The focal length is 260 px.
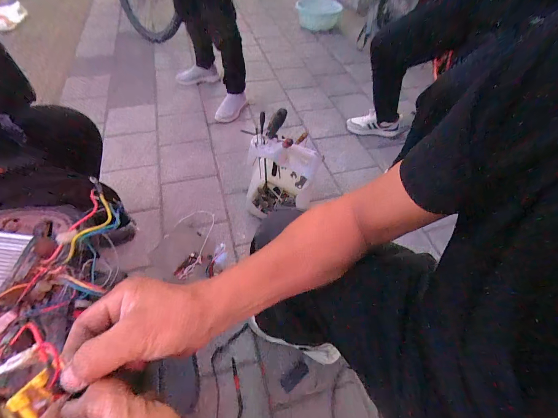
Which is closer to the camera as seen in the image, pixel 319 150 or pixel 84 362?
pixel 84 362

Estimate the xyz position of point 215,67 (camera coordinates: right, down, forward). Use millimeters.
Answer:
(-512, -1134, 2069)

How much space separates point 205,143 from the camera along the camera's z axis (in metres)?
1.31

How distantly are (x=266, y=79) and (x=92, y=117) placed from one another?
4.455ft

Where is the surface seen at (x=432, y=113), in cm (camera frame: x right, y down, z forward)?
(62.5, -39.2, 106.3)

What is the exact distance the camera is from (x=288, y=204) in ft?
3.48

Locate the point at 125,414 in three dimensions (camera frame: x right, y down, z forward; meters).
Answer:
(-0.109, 0.146, 0.186)

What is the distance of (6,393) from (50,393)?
0.08m

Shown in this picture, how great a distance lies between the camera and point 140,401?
196 millimetres

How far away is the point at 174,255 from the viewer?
0.90m

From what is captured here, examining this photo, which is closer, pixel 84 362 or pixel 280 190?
pixel 84 362

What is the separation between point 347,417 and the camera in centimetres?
66.7

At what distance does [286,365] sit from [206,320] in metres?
0.58

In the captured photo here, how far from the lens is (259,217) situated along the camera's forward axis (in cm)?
98.4

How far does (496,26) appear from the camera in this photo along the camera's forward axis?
1.01 m

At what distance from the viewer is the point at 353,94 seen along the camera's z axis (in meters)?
2.42

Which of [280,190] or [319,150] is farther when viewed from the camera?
[319,150]

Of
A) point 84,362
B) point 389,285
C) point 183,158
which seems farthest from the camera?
point 183,158

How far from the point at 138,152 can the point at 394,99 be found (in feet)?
5.04

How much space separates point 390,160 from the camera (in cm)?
139.7

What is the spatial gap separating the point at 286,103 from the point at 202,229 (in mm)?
1368

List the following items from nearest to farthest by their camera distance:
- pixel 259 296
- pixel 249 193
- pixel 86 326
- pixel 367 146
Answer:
pixel 86 326
pixel 259 296
pixel 249 193
pixel 367 146

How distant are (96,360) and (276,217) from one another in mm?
804
